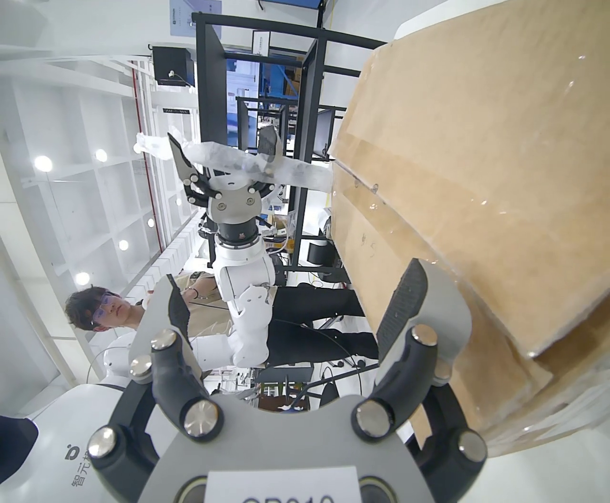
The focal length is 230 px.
Which is the far one, the spot at pixel (100,28) or the spot at pixel (69,478)?
(a) the spot at pixel (69,478)
(b) the spot at pixel (100,28)
b
Compared with the spot at pixel (55,472), is the spot at pixel (80,399) farther from the camera?
(a) No
(b) Yes
b
What's the range from the camera to the spot at pixel (494,171)?
(a) 71.0 centimetres
(b) 18.5 centimetres
(c) 9.5 centimetres
(d) 36.3 centimetres
c
